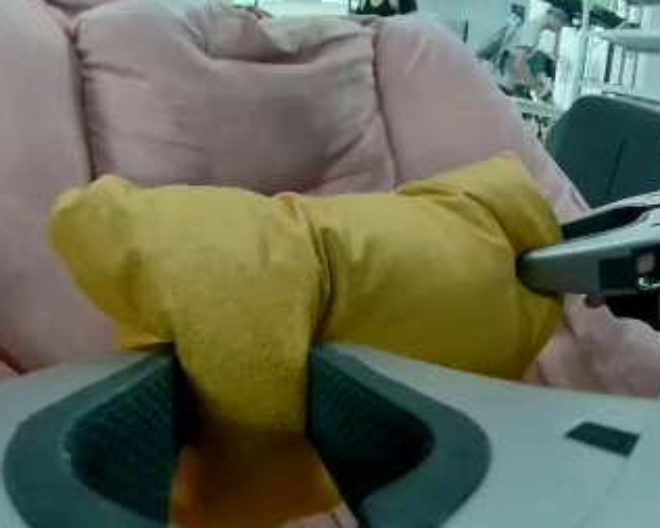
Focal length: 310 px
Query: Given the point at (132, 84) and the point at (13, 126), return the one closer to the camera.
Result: point at (13, 126)
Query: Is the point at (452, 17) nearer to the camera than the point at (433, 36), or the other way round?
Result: point at (433, 36)
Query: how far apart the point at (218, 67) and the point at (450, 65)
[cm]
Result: 30.8
